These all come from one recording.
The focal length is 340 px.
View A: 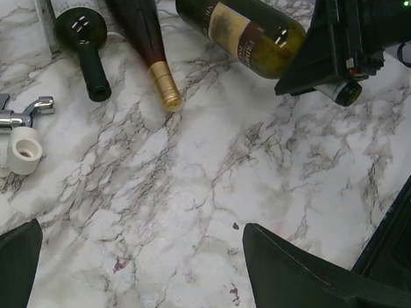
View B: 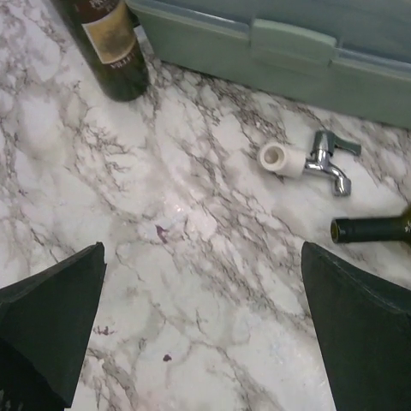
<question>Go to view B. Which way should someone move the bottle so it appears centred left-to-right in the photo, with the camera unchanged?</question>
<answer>right</answer>
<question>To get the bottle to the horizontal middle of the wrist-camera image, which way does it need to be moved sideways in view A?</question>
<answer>right</answer>
